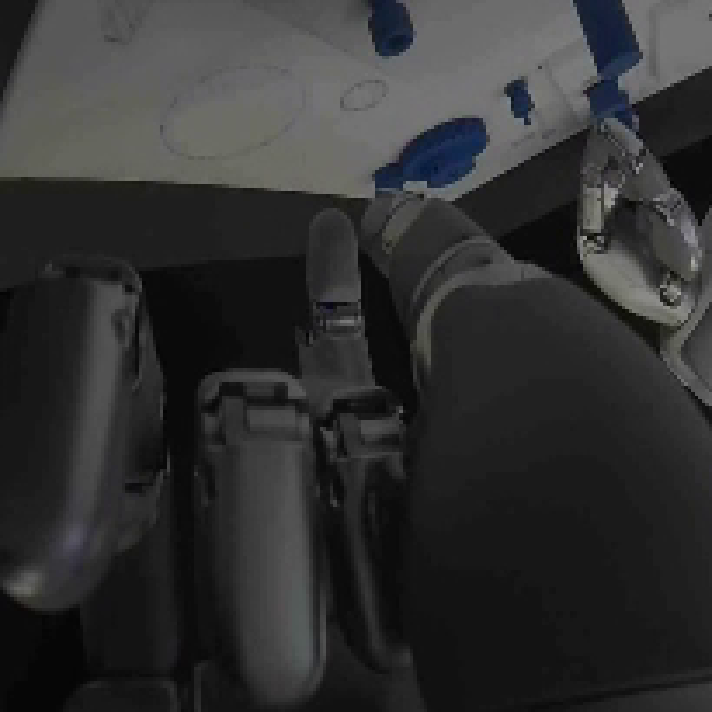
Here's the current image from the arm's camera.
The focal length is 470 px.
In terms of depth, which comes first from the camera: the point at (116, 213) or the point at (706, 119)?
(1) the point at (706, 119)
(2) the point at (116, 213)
2
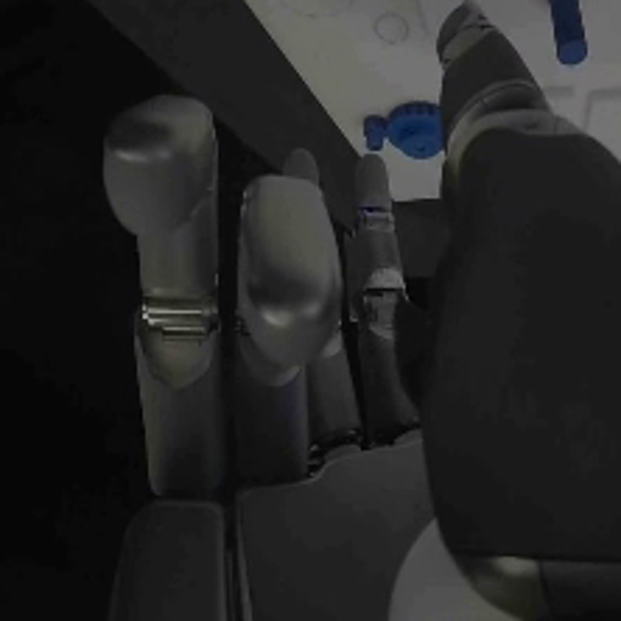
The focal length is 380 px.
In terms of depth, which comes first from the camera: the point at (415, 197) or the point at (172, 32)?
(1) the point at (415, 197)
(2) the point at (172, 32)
2
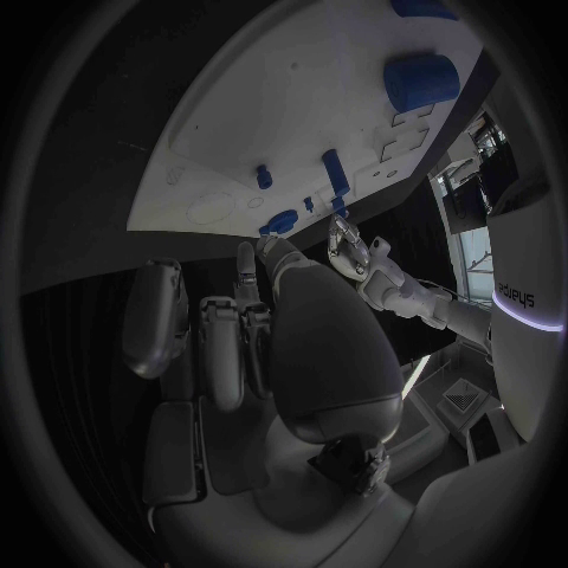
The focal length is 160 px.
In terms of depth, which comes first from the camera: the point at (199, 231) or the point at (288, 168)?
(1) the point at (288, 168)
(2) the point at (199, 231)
1
